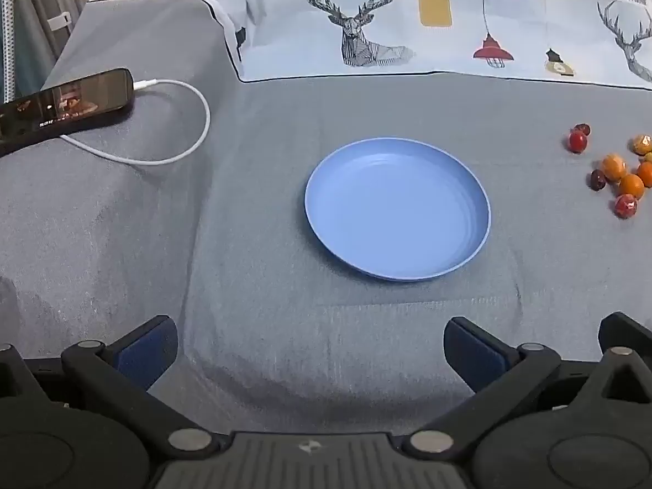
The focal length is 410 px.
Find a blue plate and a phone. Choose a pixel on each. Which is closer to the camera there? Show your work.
Blue plate: pixel (397, 209), depth ~ 44.9 cm
Phone: pixel (96, 100), depth ~ 32.6 cm
Compare the depths: 32.6 < 44.9
Closer to the camera: phone
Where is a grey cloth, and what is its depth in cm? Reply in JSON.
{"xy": [63, 247], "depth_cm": 25.3}
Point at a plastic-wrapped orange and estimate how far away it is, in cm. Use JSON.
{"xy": [630, 184], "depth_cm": 42.9}
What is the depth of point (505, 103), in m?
0.581
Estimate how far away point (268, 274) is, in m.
0.409
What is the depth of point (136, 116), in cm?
34.6
